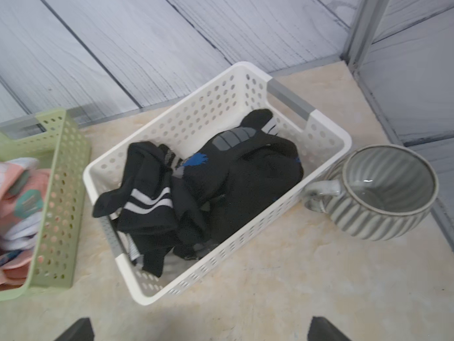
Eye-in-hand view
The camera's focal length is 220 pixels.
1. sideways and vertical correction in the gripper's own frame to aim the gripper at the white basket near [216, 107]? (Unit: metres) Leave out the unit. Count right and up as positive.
[0.021, 0.045]
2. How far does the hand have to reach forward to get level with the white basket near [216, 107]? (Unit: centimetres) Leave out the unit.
34.3
